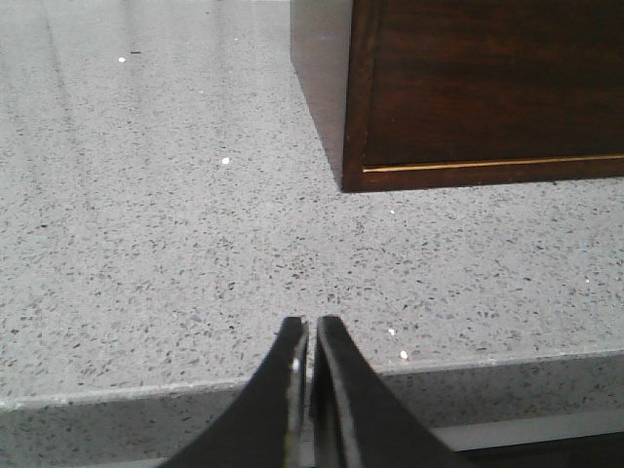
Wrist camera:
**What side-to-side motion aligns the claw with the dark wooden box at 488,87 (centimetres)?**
right 8.9cm

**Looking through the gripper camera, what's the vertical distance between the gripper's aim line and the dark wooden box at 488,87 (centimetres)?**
up 4.7cm

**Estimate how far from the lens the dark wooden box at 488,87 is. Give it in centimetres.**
23.8cm

